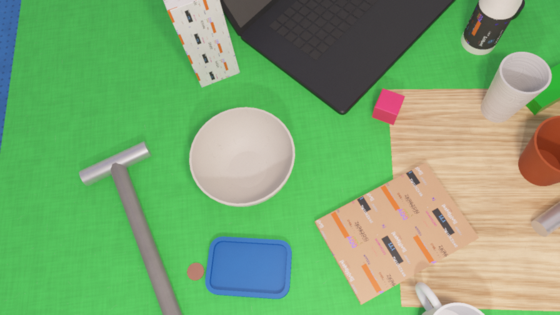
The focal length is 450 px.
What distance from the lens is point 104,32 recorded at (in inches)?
32.79

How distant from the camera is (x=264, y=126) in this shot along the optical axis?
27.46 inches

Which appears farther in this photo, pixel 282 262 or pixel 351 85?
pixel 351 85

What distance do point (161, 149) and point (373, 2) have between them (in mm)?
451

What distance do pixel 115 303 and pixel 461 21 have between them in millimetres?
730

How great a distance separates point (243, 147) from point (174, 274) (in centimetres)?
21.9

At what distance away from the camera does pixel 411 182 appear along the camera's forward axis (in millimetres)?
669

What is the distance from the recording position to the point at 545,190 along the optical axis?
66.1cm

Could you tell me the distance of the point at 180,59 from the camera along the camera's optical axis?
2.618ft

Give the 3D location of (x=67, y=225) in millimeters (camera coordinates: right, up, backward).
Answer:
(-331, -107, -696)

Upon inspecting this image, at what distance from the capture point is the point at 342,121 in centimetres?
72.9

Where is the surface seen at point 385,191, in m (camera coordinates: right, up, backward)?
(0.157, -0.051, -0.667)

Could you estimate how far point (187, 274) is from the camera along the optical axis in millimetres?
652

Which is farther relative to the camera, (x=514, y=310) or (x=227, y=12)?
(x=227, y=12)

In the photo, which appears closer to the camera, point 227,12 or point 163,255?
point 163,255

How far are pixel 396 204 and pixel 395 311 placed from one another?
15.1cm

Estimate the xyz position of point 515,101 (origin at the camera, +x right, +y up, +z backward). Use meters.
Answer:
(0.332, 0.079, -0.631)

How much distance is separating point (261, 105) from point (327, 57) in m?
0.142

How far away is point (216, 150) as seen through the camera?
70.5 centimetres

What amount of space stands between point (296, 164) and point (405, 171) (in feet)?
0.555

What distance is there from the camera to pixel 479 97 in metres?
0.726
